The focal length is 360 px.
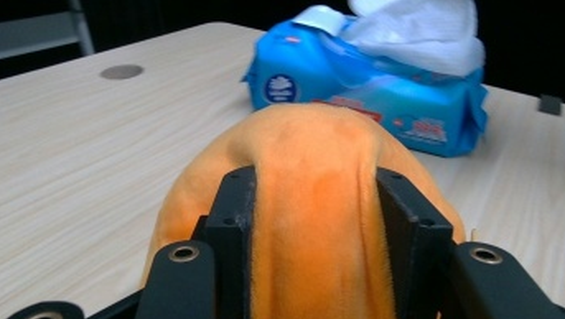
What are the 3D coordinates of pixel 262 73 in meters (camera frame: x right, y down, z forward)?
(-0.018, -0.078, 0.325)

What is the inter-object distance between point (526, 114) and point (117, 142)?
0.40 meters

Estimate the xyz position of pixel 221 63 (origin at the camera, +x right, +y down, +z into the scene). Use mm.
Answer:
(-79, -124, 464)

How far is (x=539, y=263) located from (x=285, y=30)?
0.27 m

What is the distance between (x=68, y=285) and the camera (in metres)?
0.19

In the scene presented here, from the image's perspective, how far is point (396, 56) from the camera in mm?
296

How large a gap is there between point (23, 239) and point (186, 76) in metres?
0.26

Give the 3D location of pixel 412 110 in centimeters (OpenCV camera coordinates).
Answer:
(10.3, -3.8, 28.6)

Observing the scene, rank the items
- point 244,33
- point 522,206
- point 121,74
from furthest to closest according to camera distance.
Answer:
point 244,33
point 121,74
point 522,206

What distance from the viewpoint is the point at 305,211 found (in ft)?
0.26

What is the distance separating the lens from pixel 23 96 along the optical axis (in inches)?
14.69

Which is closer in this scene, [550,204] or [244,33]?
[550,204]

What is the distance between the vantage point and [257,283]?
7.6 centimetres

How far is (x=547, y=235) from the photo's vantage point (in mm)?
228

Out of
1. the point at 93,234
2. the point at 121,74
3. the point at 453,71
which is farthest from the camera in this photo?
the point at 121,74

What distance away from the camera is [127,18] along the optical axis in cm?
175.3

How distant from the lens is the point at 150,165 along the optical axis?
279mm

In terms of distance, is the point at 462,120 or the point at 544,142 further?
the point at 544,142

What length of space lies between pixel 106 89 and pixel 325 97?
0.24 metres

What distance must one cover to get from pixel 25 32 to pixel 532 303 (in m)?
2.15

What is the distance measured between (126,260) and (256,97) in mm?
193

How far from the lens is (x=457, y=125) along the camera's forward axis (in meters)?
0.28

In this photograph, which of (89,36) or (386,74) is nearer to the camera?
(386,74)
